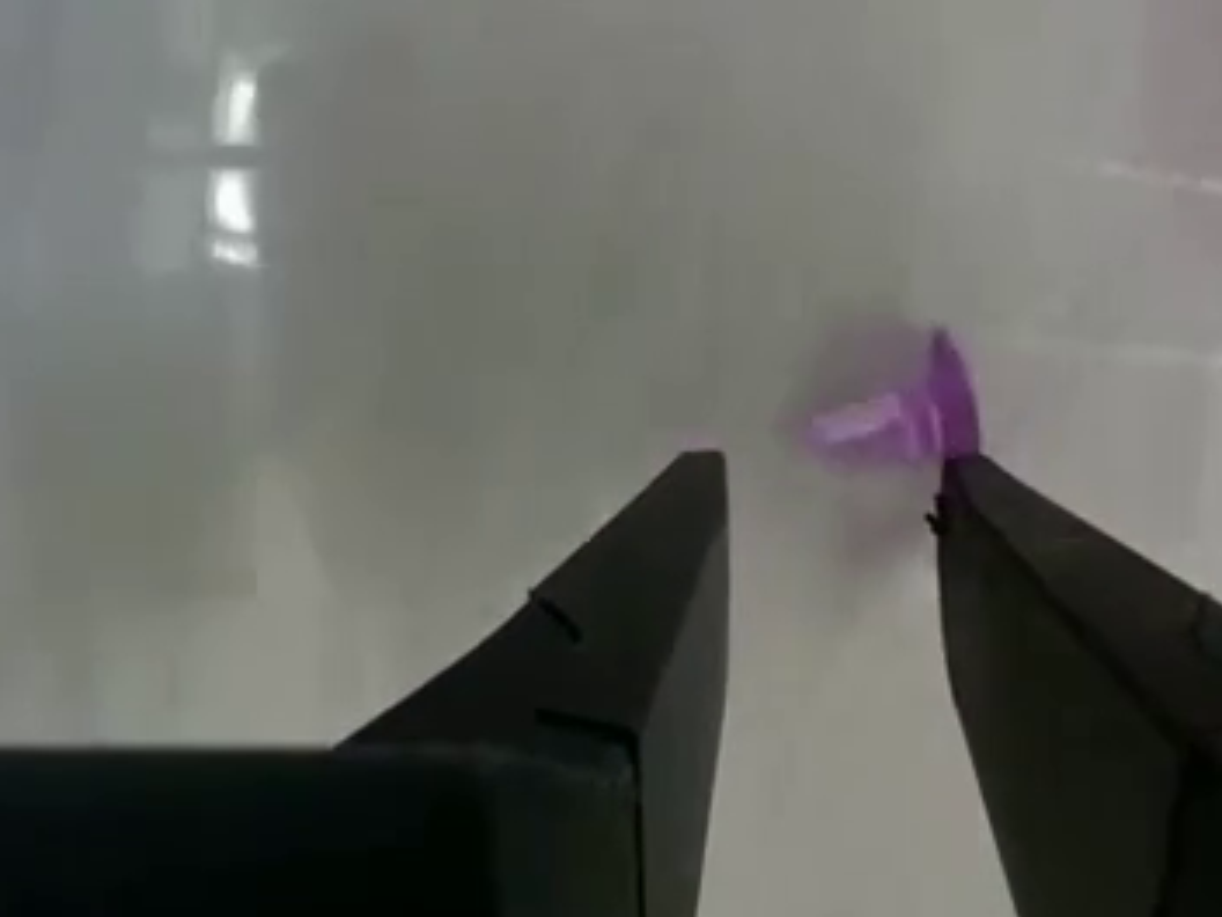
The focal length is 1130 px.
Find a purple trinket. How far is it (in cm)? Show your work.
Position in the image: (904, 415)
Edge pixels: (860, 460), (970, 381)
Apparent span = √((970 − 860)² + (460 − 381)²) = 135 px
Physical span ≈ 1.8 cm
Depth = focal length × physical span ÷ apparent span = 1130 × 1.8 ÷ 135 = 15.1 cm
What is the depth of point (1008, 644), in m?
0.086
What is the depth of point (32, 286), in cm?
11.8
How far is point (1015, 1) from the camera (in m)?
0.144
